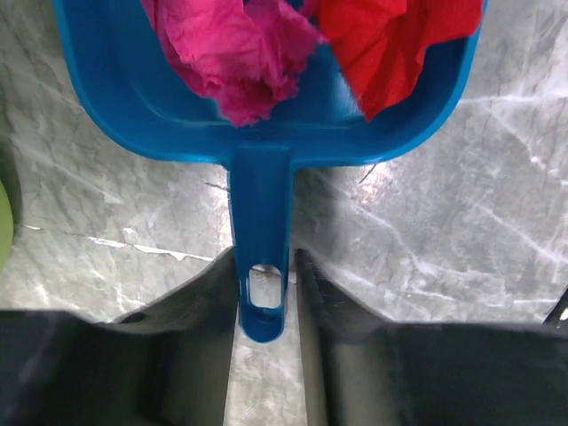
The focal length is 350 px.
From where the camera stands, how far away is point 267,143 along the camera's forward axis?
0.365 ft

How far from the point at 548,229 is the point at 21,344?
0.17 metres

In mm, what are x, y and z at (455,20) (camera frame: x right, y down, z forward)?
(43, -48, 85)

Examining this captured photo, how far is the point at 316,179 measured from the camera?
136 millimetres

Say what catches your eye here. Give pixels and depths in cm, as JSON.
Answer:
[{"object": "blue dustpan", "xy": [133, 98], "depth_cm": 12.1}]

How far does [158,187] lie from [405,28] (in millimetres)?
106

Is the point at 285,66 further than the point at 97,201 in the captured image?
No

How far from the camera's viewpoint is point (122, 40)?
0.12m

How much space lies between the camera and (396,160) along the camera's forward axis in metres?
0.13

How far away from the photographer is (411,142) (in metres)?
0.10

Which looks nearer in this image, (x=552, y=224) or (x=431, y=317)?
(x=552, y=224)

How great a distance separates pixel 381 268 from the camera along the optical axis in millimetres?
152

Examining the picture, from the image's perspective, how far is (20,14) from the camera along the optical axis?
0.12 meters

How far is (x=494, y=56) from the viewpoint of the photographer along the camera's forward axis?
112 mm

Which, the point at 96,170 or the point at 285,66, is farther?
the point at 96,170

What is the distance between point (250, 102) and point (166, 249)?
81mm

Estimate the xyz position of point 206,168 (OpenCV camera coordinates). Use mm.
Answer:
(-30, -19, 138)

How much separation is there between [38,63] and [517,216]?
190 millimetres
